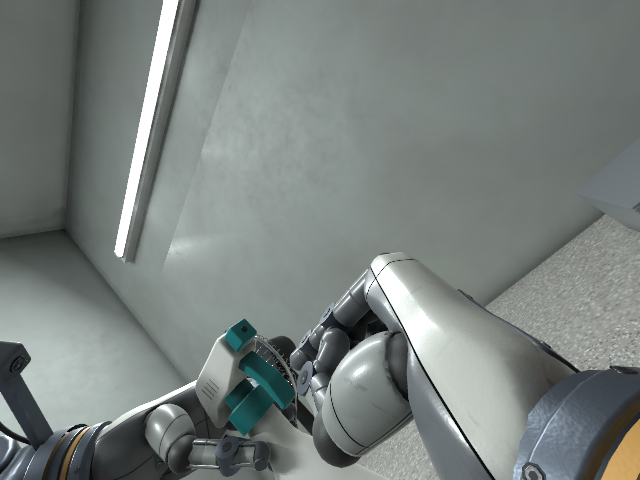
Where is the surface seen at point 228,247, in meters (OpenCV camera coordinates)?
(-0.312, 0.026, 0.922)

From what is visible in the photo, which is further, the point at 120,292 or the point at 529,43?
the point at 120,292

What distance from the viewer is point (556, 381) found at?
0.206ft

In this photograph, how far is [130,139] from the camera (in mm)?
1043

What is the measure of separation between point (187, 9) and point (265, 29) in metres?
0.266

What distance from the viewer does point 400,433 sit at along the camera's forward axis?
0.479 metres

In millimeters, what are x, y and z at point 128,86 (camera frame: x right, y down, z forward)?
(-690, -553, 975)

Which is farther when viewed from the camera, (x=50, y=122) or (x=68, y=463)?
(x=50, y=122)

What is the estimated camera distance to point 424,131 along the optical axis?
1.836ft

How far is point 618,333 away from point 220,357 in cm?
38.0

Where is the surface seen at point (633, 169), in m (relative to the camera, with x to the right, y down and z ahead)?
(0.355, -0.080, 0.307)

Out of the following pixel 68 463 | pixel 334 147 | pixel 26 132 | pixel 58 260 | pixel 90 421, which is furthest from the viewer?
pixel 58 260

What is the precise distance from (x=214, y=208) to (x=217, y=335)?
0.511 meters

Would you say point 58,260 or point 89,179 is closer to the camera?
point 89,179

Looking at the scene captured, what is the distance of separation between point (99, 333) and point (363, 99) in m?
1.470

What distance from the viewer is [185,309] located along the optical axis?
1.135 m

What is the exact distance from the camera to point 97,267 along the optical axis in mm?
1442

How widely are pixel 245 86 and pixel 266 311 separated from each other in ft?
2.231

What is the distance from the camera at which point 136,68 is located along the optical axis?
93.3 cm

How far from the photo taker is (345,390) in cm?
9.5

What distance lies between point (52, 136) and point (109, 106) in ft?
1.303

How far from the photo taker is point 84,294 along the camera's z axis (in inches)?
52.14

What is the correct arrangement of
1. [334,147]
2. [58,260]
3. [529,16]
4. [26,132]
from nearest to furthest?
[529,16] < [334,147] < [26,132] < [58,260]
